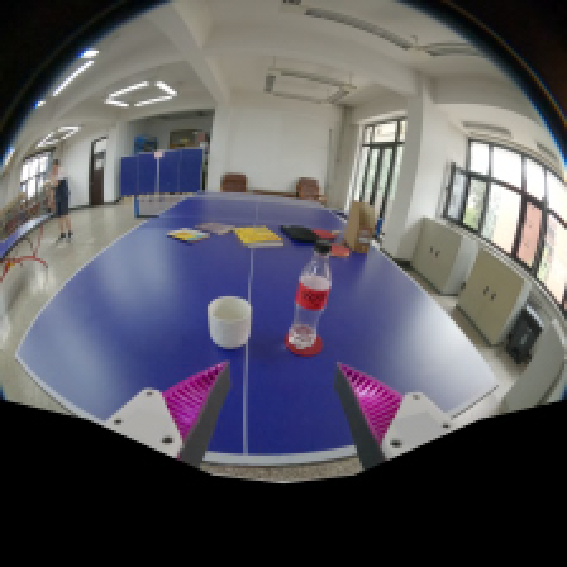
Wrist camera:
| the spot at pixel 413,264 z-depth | 328 centimeters. |
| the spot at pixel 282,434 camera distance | 30 centimeters. |
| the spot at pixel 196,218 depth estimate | 134 centimeters. |
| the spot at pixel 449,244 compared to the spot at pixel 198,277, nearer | The spot at pixel 198,277. |
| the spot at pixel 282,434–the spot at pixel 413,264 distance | 374 centimeters. |
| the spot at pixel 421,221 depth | 299 centimeters. |
